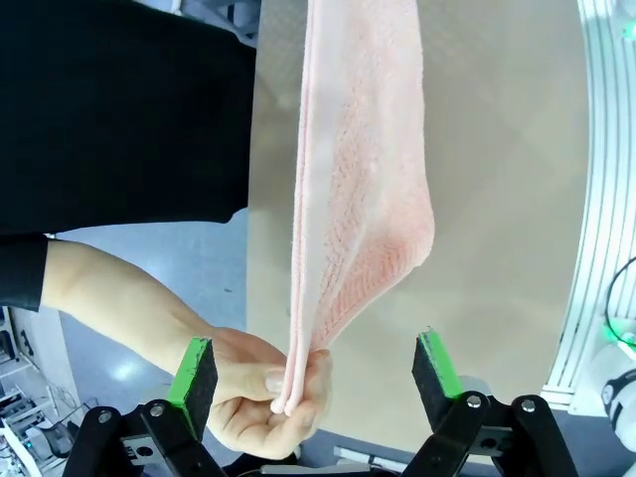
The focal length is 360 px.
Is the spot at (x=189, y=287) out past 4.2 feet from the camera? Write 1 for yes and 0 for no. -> 1
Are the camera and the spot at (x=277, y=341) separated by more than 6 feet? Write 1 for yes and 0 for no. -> 0
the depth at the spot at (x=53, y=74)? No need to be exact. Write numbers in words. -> One foot.
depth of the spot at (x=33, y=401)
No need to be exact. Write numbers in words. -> Ten feet.
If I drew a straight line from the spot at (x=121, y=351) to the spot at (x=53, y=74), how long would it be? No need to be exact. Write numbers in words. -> Eight feet.
